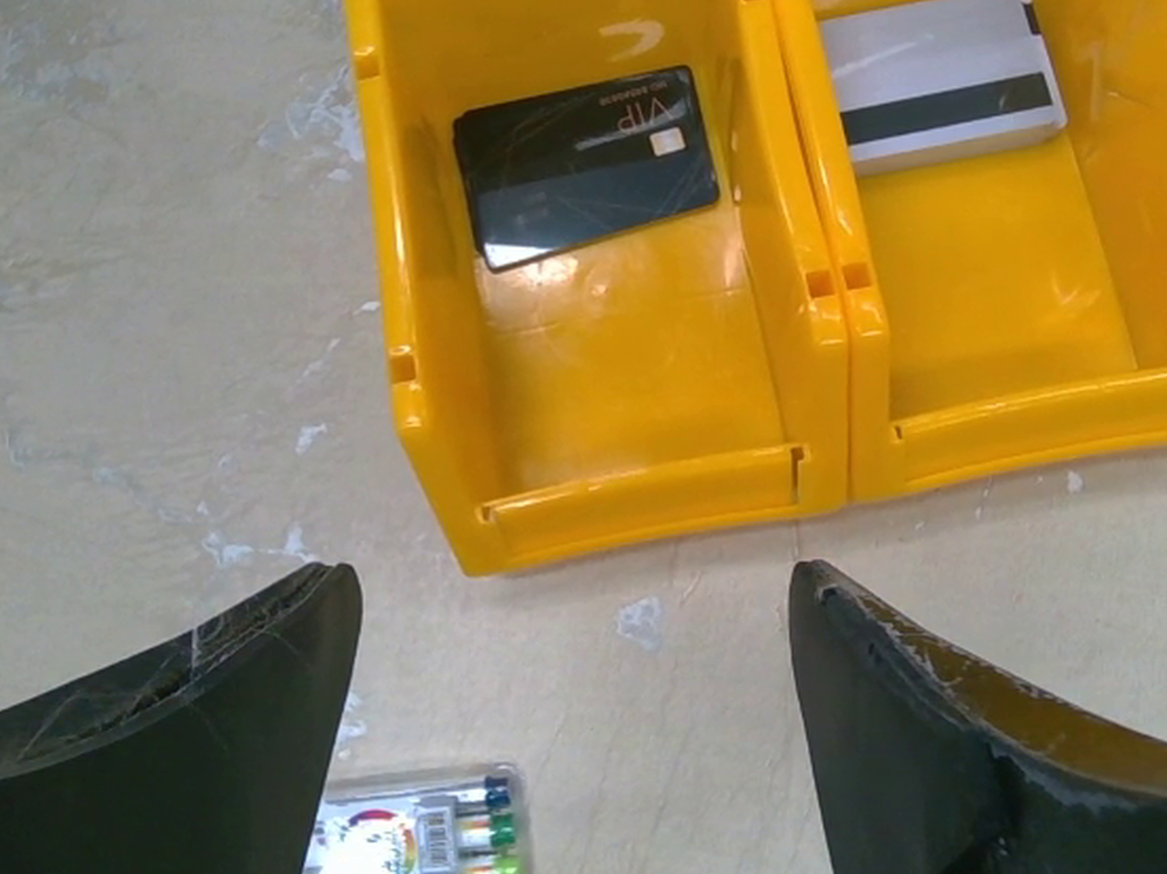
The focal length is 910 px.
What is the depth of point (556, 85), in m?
0.324
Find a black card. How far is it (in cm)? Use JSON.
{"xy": [587, 165], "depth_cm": 32.4}
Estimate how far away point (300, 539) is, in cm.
31.4
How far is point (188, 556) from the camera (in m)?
0.316
